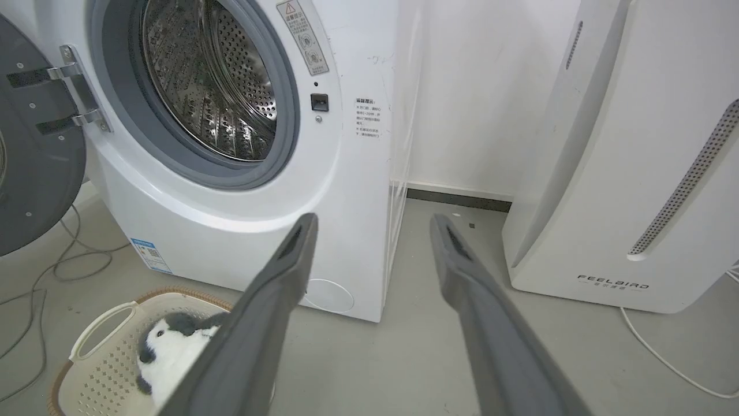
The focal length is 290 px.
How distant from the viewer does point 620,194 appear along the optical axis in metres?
0.472

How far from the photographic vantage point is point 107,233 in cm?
88.0

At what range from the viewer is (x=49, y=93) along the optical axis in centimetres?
40.4

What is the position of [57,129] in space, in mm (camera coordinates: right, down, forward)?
(-495, -123, 432)

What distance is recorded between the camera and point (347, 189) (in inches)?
16.22

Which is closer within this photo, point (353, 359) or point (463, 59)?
point (353, 359)

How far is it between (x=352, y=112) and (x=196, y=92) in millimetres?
452

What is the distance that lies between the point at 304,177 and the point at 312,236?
354 mm

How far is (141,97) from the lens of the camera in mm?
485

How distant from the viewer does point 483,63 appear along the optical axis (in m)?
0.726

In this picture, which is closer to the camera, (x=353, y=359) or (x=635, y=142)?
(x=635, y=142)

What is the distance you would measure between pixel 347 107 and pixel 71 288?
896 millimetres

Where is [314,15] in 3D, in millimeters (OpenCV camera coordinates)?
(-56, -206, 302)

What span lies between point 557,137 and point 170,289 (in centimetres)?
78.0

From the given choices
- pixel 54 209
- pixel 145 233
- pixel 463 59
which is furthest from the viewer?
pixel 463 59

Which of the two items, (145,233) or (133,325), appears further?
(145,233)

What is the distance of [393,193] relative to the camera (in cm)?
48.0

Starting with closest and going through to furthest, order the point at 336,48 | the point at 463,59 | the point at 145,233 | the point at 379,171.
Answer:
1. the point at 336,48
2. the point at 379,171
3. the point at 145,233
4. the point at 463,59

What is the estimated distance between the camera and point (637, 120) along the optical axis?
402 mm

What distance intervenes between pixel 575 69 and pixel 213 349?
63.7 centimetres

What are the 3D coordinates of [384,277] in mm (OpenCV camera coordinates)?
(33, 131, 524)

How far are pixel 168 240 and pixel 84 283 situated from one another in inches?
14.06

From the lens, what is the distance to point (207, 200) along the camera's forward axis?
532mm
